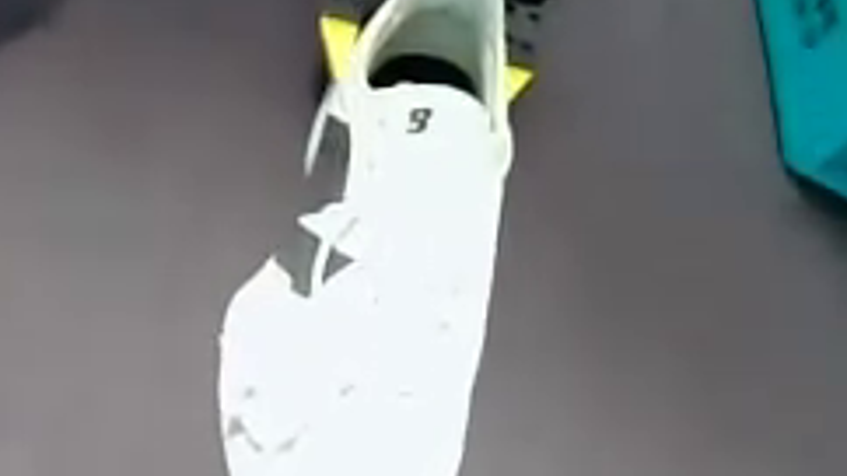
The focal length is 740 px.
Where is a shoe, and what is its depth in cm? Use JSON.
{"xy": [358, 330], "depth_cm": 27.5}
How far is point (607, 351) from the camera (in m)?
0.385
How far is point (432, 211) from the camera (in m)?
0.284
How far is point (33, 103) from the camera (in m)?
0.368
